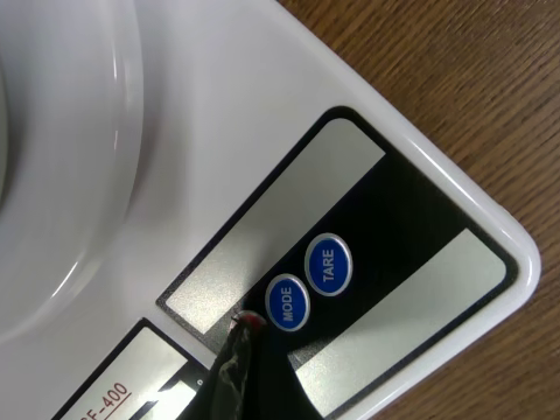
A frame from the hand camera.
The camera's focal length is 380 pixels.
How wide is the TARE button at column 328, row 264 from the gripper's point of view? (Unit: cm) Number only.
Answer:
1.1
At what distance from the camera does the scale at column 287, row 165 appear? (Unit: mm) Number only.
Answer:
84
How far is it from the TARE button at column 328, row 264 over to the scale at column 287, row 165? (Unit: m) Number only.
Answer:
0.025
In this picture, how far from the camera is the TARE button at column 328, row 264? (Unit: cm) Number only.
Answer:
8.8
